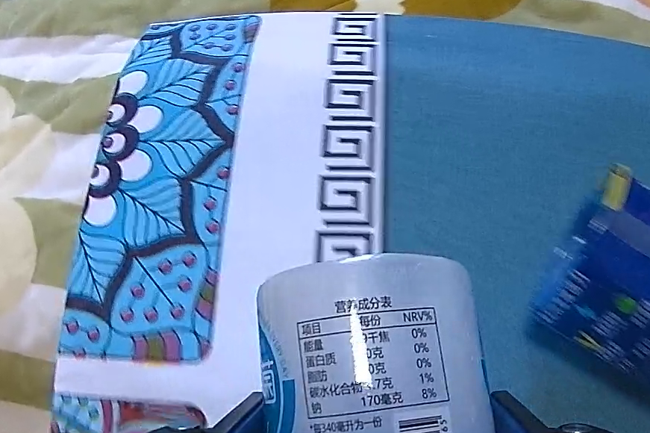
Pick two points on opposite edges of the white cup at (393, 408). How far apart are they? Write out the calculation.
Real size ≈ 5.0 cm
Edges: (266, 417), (490, 402)
Size in the image = √((490 - 266)² + (417 - 402)²) = 225 px
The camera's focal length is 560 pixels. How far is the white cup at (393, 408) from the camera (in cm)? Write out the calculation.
Depth = focal length × real size / size in the image = 560 × 5.0 / 225 = 12.4 cm
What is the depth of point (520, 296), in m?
0.218
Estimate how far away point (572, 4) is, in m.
0.506
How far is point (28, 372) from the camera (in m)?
0.412
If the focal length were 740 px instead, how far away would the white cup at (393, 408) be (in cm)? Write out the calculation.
Depth = focal length × real size / size in the image = 740 × 5.0 / 225 = 16.4 cm
